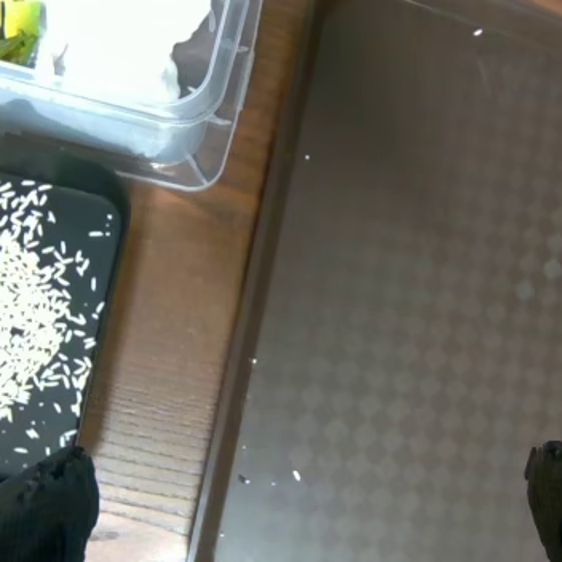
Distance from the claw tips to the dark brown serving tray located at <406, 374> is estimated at 9.0 in.
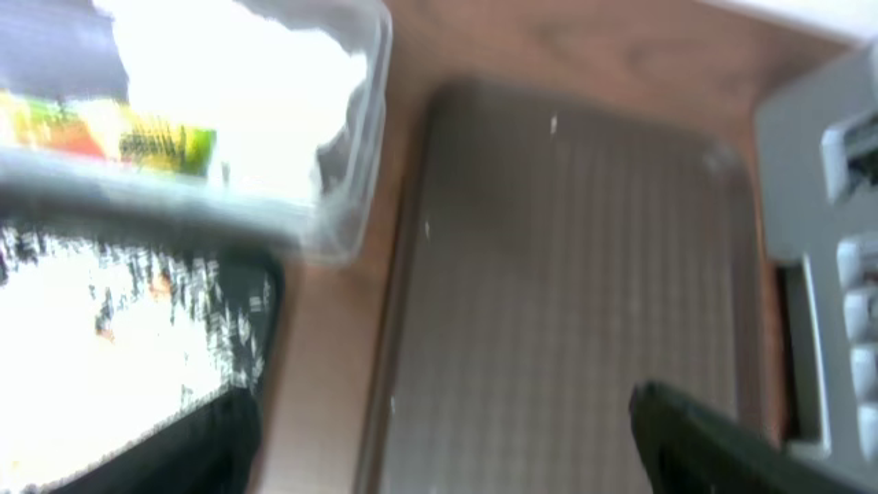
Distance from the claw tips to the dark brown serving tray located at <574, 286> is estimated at 10.7 in.
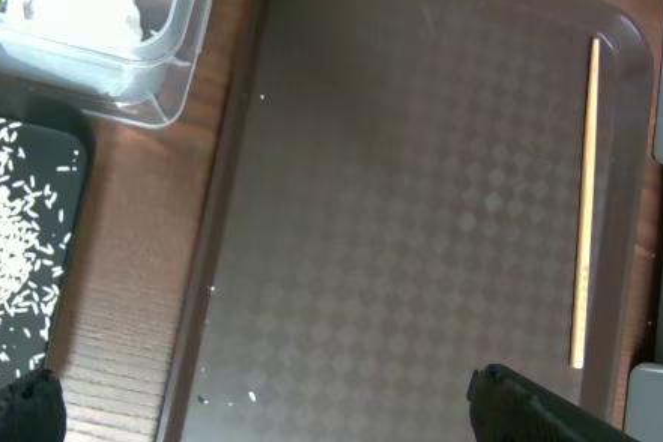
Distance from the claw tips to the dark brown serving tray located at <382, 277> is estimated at 9.4 in.
